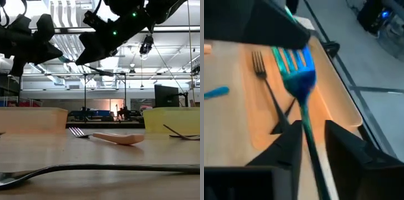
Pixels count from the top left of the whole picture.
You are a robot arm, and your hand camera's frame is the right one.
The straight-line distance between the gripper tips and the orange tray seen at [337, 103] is 11.0 inches.
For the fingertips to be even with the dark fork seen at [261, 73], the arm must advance 11.3 inches.
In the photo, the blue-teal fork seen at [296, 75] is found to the left of the gripper.
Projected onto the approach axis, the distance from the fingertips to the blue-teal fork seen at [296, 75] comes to 1.2 inches.
